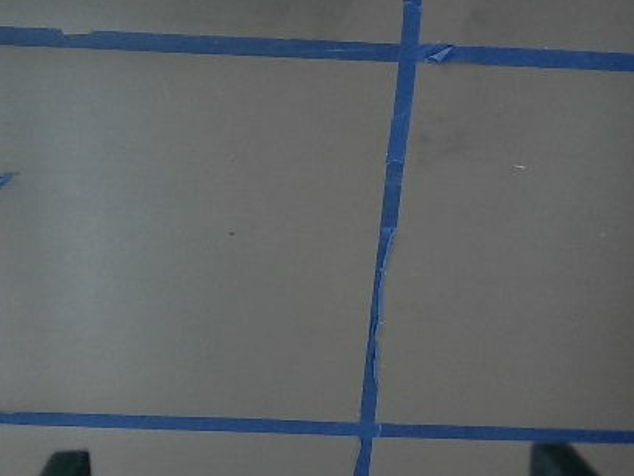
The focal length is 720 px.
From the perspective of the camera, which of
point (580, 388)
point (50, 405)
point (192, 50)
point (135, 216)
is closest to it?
point (192, 50)

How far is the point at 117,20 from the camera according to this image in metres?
0.38

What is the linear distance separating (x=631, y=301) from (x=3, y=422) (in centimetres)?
40.4

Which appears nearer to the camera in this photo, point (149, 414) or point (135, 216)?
point (135, 216)

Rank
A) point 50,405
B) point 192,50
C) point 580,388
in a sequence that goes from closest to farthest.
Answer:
point 192,50
point 50,405
point 580,388

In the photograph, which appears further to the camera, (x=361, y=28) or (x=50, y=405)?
(x=50, y=405)

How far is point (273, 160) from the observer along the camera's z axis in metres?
0.41

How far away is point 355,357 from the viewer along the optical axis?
46.2 cm

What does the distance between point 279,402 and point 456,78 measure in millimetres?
228

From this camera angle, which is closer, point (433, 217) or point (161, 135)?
point (161, 135)

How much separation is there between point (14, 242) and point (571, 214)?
1.087 ft

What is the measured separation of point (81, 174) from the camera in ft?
1.32

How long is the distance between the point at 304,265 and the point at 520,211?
0.433 feet

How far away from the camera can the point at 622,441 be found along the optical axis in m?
0.50

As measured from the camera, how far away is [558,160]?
0.43 m

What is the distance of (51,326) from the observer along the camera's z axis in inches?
17.06

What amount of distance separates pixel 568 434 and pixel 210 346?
0.24 meters

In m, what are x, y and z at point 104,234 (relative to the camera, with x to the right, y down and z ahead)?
(-0.126, -0.002, 0.417)

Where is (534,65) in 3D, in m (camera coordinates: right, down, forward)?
(0.121, -0.097, 0.411)

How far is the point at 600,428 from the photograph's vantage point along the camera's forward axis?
1.635 ft

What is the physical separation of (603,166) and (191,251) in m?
0.25

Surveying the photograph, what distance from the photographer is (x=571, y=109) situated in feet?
1.38

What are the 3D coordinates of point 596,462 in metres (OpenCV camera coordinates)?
(0.185, 0.150, 0.507)
